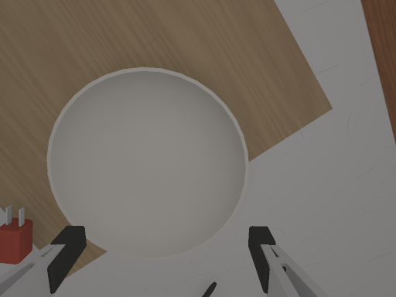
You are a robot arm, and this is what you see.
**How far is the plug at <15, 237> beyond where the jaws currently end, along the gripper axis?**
Approximately 5.6 in.

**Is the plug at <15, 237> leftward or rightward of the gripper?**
Left.

